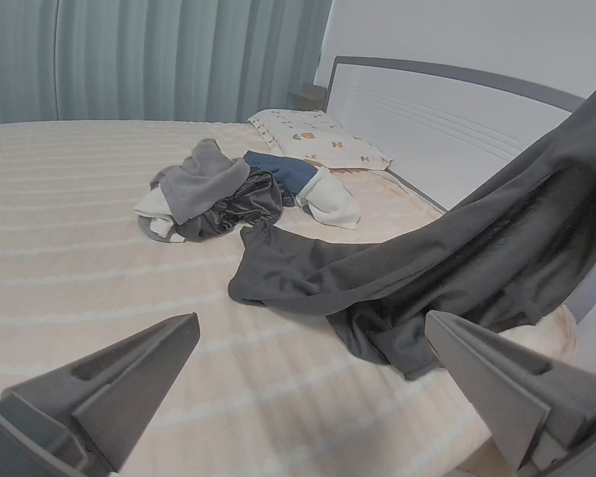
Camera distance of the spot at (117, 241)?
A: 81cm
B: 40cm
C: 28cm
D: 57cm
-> B
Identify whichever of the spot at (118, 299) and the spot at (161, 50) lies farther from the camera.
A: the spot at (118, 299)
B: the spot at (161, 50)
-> B
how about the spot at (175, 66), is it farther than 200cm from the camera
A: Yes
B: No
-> B
